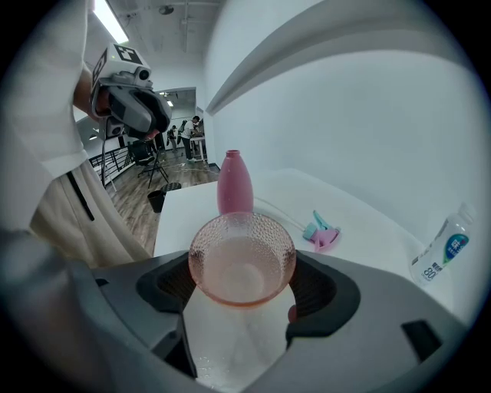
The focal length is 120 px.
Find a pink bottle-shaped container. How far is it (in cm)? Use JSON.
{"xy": [234, 184], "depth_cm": 21.7}
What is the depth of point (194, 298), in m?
0.13
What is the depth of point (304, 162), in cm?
57.3
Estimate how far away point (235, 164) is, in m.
0.21
